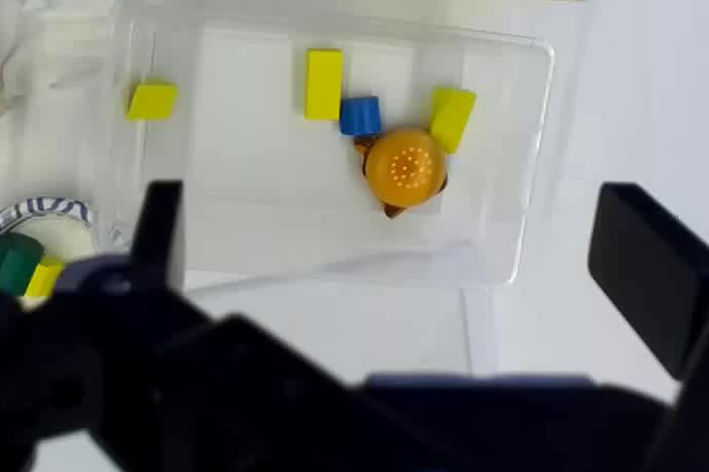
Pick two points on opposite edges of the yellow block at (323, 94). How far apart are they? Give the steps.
Actual size ≈ 6.0 cm
Edges: (322, 119), (325, 48)
Size in pixels = √((325 − 322)² + (119 − 48)²) = 71 px
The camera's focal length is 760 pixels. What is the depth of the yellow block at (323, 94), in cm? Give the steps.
Distance = focal length × actual size ÷ size in pixels = 760 × 6.0 ÷ 71 = 64.2 cm
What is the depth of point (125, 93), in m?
0.64
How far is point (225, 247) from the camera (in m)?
0.68
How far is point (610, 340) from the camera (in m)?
0.74
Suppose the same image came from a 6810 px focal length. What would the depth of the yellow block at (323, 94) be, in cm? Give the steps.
Distance = focal length × actual size ÷ size in pixels = 6810 × 6.0 ÷ 71 = 575.5 cm
